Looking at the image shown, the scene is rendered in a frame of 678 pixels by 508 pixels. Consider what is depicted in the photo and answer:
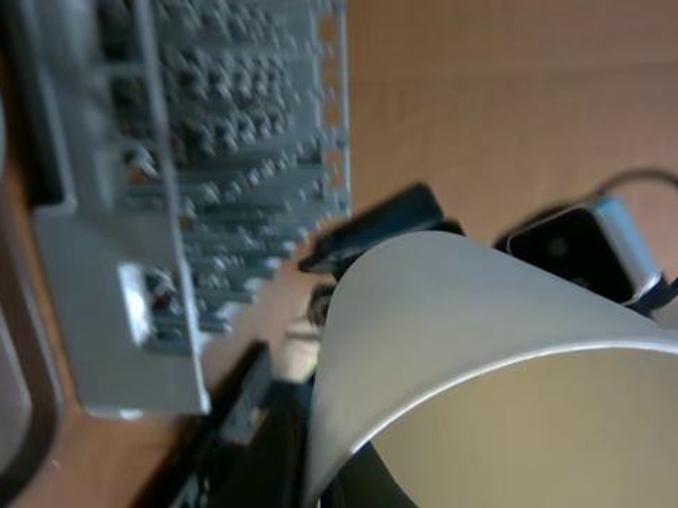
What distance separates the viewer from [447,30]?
753 mm

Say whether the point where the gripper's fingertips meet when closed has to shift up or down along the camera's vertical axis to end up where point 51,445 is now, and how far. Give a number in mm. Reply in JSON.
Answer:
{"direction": "down", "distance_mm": 92}

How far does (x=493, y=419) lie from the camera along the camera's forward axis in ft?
0.380

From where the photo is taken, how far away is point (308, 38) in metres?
0.647

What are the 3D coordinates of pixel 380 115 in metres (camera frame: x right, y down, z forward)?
(0.072, -0.247, 0.821)

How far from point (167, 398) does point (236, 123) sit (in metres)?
0.324

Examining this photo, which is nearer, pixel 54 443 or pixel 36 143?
pixel 36 143

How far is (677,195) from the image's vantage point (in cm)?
79.7

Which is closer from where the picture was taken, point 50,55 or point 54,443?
point 50,55

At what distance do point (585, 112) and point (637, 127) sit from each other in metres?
0.085

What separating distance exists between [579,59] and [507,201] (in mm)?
246

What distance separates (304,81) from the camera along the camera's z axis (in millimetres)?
669

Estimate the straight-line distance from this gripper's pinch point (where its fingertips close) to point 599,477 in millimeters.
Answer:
67

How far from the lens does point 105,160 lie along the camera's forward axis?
0.252 metres

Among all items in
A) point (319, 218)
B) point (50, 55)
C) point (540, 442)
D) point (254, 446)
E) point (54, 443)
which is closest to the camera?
point (254, 446)

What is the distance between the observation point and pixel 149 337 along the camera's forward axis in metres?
0.295

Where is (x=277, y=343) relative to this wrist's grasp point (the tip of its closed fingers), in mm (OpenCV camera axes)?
(-92, 110, 636)

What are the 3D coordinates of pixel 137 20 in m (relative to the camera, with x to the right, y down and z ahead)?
(-0.100, -0.116, 0.219)

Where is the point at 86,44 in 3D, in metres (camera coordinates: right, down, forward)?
(-0.134, -0.111, 0.232)

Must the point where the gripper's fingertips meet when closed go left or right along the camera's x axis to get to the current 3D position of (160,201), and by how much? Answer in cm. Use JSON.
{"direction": "left", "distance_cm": 9.4}

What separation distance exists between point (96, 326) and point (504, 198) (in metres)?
0.734

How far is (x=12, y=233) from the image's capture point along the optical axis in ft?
0.842

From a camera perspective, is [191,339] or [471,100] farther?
[471,100]

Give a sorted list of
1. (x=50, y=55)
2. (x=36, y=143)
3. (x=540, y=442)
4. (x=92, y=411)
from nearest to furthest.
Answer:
(x=540, y=442) → (x=50, y=55) → (x=36, y=143) → (x=92, y=411)

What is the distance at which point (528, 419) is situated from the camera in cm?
11.2

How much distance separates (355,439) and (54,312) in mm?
301
